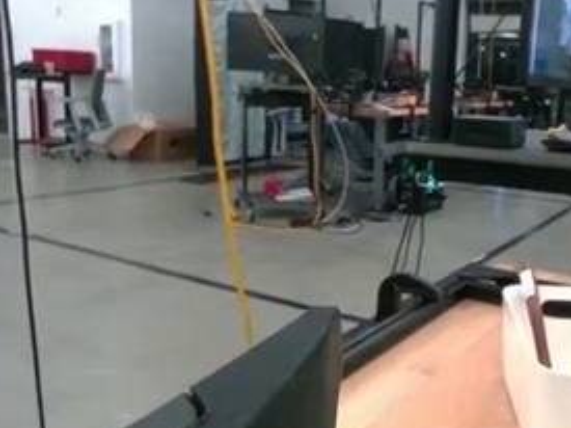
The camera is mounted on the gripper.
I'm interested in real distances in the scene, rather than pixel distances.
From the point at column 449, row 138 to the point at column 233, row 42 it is 158.3 in.
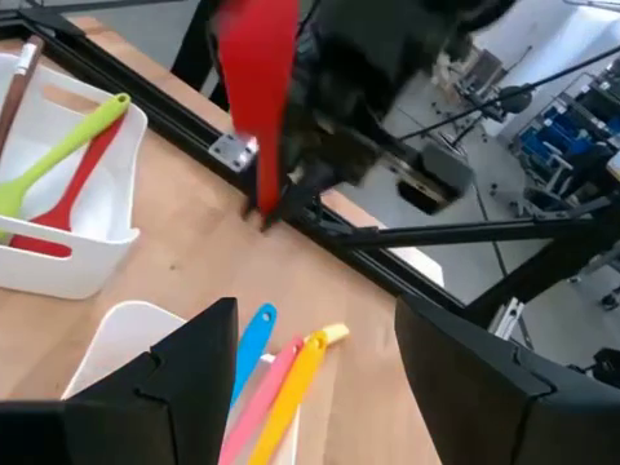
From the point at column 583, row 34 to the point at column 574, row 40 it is 3.5 in.
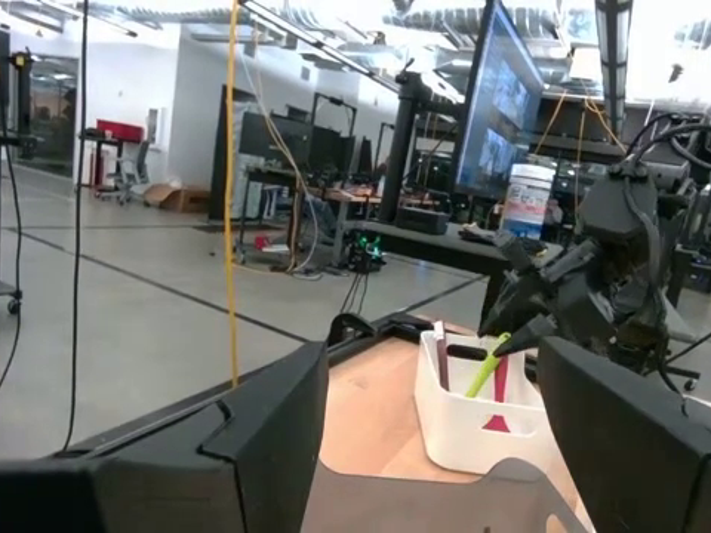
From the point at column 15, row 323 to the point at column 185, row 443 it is 122.7 in.
